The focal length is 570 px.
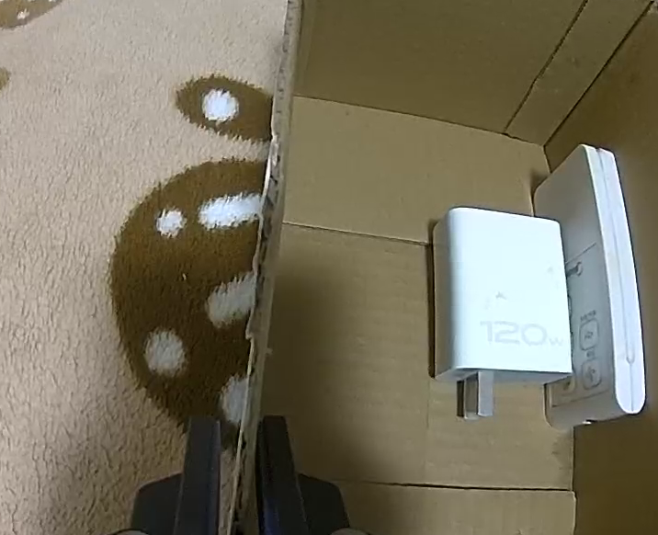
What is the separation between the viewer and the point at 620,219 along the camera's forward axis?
0.669 ft

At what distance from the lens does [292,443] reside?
0.643 feet

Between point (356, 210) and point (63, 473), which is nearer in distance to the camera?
point (63, 473)

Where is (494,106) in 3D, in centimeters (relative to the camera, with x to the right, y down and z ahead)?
(8.0, -7.6, 25.5)

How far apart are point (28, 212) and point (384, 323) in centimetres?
15.7

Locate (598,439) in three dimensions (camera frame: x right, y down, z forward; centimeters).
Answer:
(10.9, 6.6, 20.0)

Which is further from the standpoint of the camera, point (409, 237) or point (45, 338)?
point (409, 237)

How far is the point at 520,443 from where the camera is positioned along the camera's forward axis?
211 millimetres

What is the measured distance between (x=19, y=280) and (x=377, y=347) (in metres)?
0.146

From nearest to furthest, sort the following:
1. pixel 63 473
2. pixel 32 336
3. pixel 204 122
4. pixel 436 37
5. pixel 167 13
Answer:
pixel 63 473 → pixel 32 336 → pixel 436 37 → pixel 204 122 → pixel 167 13

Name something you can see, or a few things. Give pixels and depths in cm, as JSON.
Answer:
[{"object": "open cardboard box", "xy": [428, 57], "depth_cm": 23.0}, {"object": "white charger", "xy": [502, 314], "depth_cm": 20.3}]

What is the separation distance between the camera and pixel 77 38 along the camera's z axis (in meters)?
0.272

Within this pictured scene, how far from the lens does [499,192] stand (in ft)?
0.848

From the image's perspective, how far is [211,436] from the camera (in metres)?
0.104

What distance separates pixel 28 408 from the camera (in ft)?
0.604

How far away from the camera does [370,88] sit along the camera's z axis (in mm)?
251

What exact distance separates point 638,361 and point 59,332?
217 millimetres

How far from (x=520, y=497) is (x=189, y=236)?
6.63 inches
